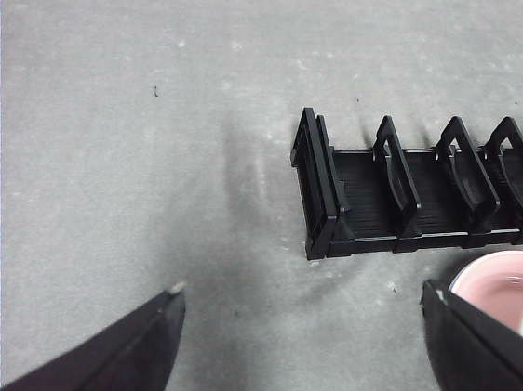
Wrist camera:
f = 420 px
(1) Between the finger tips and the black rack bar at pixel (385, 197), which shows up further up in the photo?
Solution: the black rack bar at pixel (385, 197)
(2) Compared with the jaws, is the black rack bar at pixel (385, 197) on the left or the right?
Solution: right
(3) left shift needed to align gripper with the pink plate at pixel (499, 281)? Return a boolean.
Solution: false
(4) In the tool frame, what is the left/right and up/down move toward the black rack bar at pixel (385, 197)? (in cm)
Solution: right 8.3 cm, down 8.6 cm
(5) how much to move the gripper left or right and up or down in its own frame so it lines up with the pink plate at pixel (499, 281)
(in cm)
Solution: right 18.6 cm, down 15.2 cm
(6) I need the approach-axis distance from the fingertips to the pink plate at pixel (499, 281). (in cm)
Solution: 24.8 cm
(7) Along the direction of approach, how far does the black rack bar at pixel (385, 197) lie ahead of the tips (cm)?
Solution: 30.5 cm
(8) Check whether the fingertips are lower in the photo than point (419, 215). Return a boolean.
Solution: true
